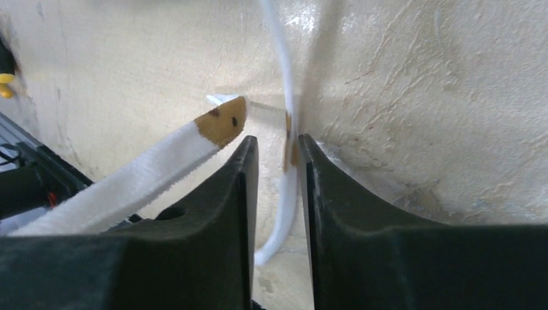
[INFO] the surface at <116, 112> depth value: 28.2 cm
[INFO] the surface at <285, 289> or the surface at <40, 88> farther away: the surface at <40, 88>
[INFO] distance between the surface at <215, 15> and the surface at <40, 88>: 33.2 cm
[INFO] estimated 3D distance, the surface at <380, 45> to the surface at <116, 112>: 24.3 cm
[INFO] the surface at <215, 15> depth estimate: 18.0 cm
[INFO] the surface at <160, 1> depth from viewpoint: 20.5 cm
